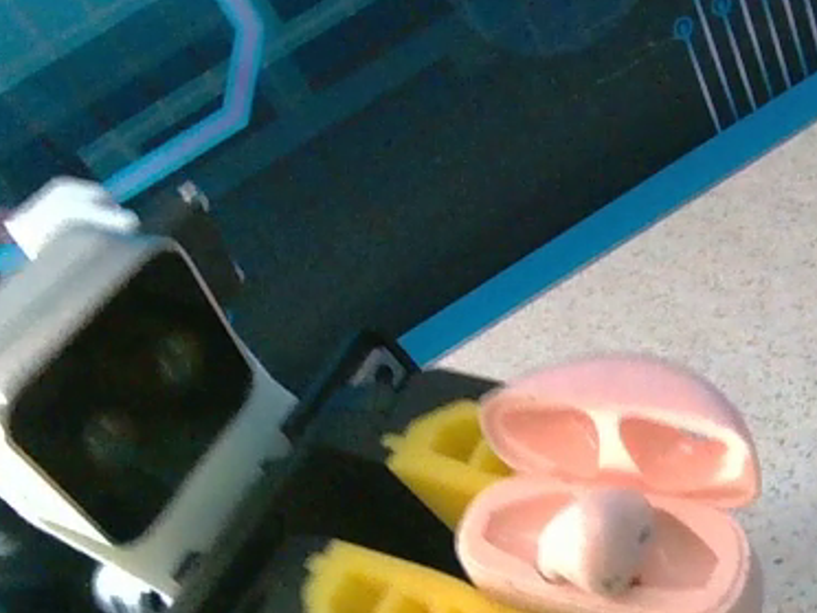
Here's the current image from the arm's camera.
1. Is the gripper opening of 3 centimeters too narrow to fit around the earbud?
No
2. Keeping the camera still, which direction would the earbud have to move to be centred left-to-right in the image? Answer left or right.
left
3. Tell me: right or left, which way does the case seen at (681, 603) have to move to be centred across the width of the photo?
left
